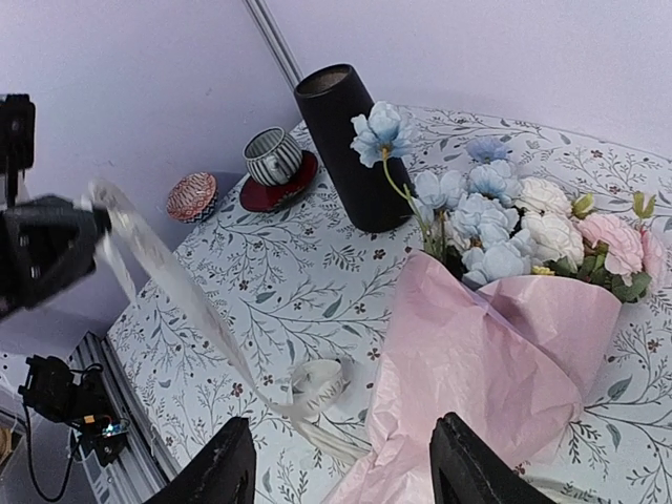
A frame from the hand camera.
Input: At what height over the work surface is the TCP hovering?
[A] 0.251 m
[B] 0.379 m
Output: A
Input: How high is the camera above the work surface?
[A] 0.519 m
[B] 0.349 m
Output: B
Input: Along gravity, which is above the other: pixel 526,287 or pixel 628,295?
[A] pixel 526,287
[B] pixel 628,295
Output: A
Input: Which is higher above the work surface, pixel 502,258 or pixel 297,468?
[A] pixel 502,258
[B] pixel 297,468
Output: A
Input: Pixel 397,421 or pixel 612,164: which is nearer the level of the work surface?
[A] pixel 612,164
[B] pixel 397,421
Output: A
